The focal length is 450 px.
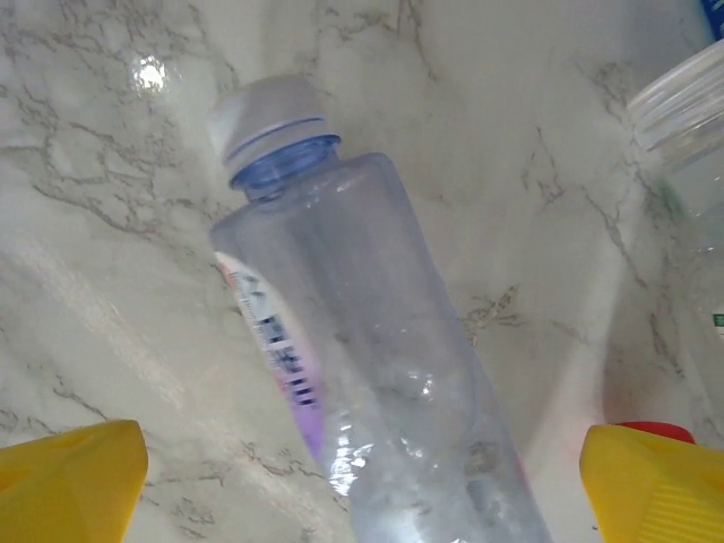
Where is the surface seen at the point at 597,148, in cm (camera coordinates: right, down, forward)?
(8.8, -4.7, 16.5)

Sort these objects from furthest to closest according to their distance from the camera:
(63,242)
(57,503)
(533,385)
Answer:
(533,385) > (63,242) > (57,503)

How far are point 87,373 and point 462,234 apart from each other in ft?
0.45

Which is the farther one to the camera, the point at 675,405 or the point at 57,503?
the point at 675,405

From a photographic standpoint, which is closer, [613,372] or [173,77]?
[173,77]

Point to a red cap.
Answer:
(656,430)

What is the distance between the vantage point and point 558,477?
168 mm

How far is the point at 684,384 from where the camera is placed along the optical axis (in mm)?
173

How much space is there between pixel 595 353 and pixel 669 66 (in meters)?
0.11

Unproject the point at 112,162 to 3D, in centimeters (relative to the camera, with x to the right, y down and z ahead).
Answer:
(-8.2, -3.7, 14.5)

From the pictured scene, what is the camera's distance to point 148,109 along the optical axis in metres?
0.14

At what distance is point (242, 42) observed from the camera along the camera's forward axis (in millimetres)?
149

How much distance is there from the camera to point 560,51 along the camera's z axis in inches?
6.39

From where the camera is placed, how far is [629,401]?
170 mm

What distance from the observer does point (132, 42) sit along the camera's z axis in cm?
14.4

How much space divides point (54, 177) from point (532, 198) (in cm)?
16.3

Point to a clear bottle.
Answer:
[373,352]

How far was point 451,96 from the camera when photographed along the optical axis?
0.16 metres

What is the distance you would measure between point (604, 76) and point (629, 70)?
0.01 meters
